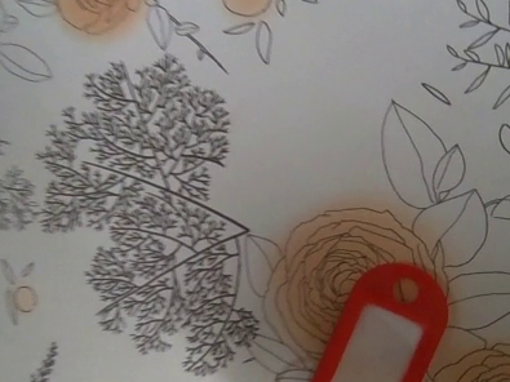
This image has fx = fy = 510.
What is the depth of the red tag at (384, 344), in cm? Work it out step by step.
True span ~ 2.2 cm
Opposite edges: (337, 324), (428, 364)
Span in pixels = sqrt((428 - 337)**2 + (364 - 324)**2) = 99 px
Depth = focal length * true span / span in pixels = 510 * 2.2 / 99 = 11.3 cm
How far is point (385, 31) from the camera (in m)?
0.12
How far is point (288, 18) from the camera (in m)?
0.12
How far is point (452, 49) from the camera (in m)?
0.11
